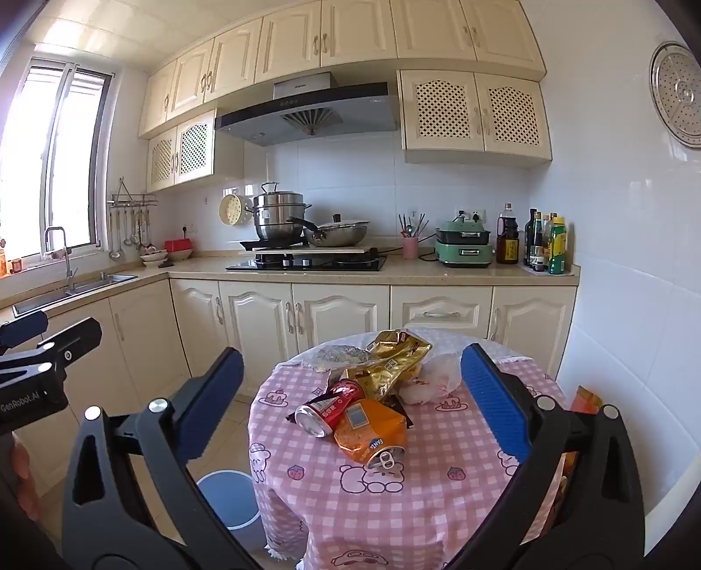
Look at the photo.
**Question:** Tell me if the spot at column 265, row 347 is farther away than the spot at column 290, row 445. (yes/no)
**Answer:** Yes

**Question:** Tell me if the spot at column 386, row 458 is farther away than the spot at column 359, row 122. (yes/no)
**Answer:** No

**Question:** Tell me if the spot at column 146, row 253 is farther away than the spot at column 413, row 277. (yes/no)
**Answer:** Yes

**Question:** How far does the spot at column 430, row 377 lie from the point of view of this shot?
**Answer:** 42.3 centimetres

